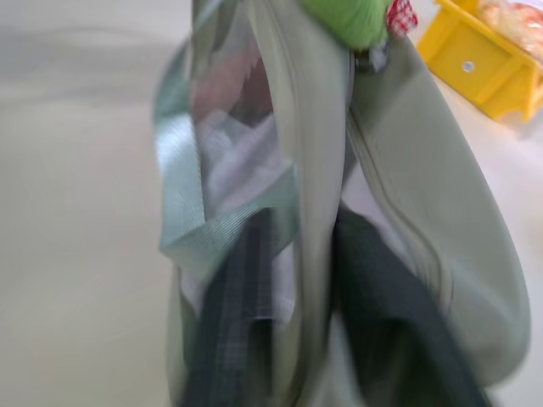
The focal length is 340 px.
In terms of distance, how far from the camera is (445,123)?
0.121 meters

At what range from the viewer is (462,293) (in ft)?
0.291

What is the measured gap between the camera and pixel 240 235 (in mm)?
78

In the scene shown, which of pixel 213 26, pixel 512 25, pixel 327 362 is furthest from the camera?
pixel 512 25

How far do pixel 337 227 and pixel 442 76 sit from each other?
0.450 m

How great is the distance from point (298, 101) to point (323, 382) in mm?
73

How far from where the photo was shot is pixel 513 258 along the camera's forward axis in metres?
0.104

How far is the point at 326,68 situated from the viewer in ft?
0.341

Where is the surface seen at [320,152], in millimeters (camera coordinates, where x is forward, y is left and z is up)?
(91, -15, 14)

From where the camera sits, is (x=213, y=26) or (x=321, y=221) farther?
(x=213, y=26)

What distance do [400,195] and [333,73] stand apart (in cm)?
4.5

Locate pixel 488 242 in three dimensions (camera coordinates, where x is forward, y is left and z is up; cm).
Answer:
(10.1, -6.7, -1.2)

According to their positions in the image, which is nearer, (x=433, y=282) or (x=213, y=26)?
(x=433, y=282)

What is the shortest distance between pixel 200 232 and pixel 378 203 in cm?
5.8

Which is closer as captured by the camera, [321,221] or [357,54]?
[321,221]

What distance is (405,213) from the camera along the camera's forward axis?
107 millimetres

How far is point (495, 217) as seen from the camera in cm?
10.8

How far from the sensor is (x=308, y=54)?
104 mm

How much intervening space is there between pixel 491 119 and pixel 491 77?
0.221 ft

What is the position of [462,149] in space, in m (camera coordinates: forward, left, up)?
(0.117, -0.069, 0.019)

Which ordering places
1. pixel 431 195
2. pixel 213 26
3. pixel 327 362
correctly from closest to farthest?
1. pixel 327 362
2. pixel 431 195
3. pixel 213 26

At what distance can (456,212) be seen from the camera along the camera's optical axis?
10.6 centimetres
